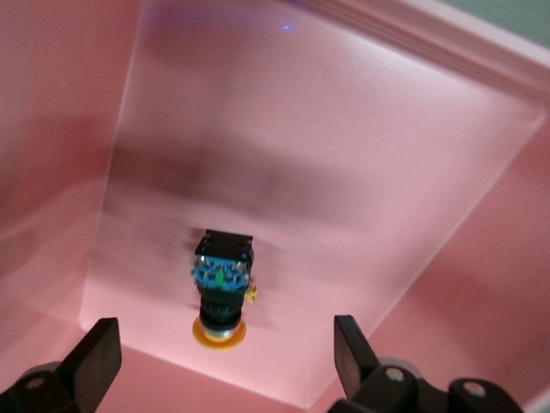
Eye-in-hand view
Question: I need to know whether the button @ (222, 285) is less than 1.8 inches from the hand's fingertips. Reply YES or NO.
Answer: NO

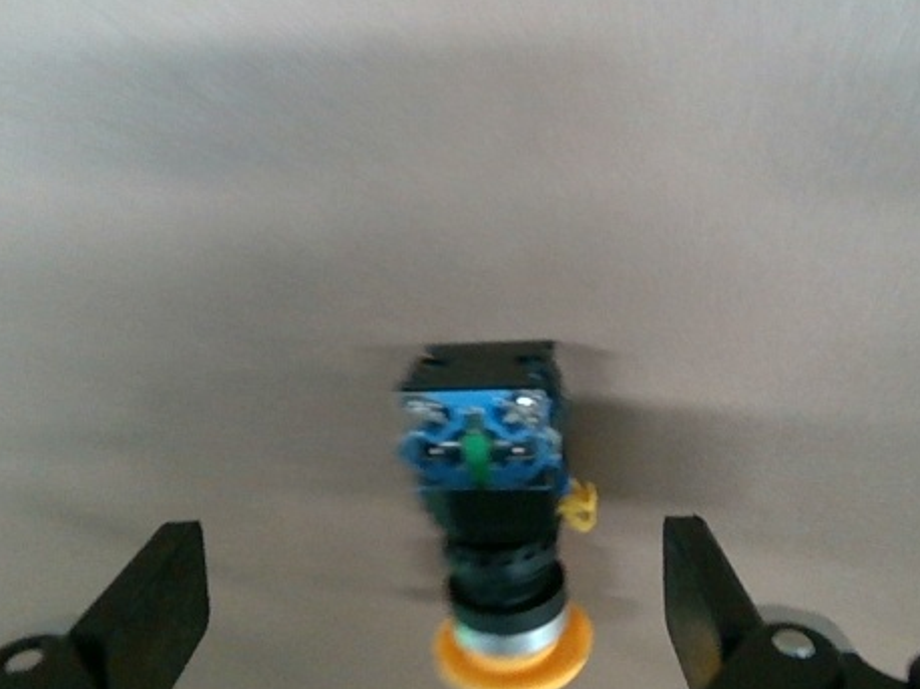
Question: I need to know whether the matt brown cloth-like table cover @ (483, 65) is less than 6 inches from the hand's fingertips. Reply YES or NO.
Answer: YES

